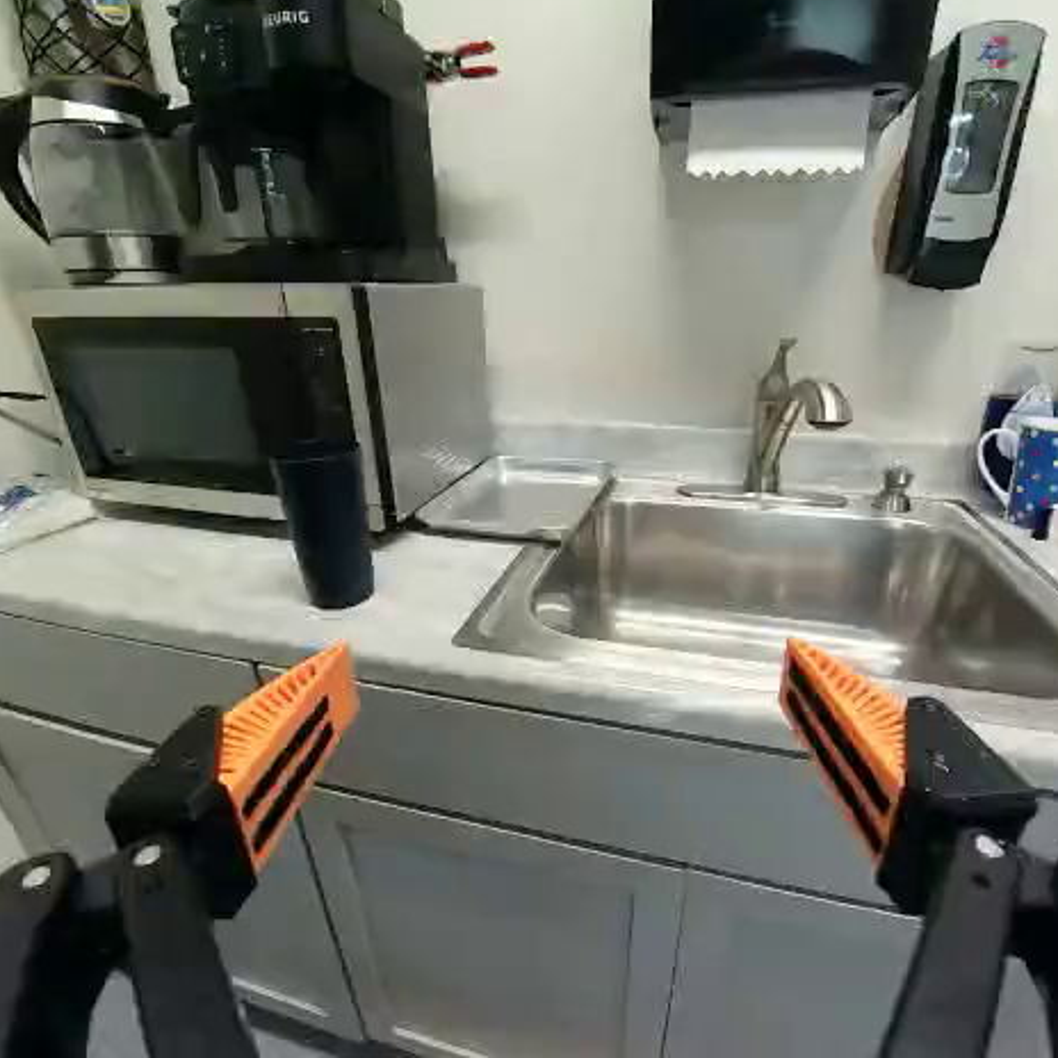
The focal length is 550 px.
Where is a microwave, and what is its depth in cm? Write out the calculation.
Pixel: (190, 384)
Edge pixels: (255, 286), (255, 516)
Span in pixels = 516 - 286 = 230 px
Real span: about 29.1 cm
Depth = focal length * real span / span in pixels = 550 * 29.1 / 230 = 69.6 cm
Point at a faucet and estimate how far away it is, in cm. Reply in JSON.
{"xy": [803, 395], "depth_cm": 67.7}
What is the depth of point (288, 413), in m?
0.66
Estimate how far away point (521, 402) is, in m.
1.03
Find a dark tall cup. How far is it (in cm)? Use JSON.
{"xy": [322, 489], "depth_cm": 52.6}
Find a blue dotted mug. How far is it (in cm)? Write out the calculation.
Pixel: (1056, 452)
Edge pixels: (1019, 526), (1046, 418)
Span in pixels = sqrt((1046 - 1019)^2 + (526 - 418)^2) = 111 px
Real span: about 14.9 cm
Depth = focal length * real span / span in pixels = 550 * 14.9 / 111 = 73.8 cm
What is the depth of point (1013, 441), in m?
0.75
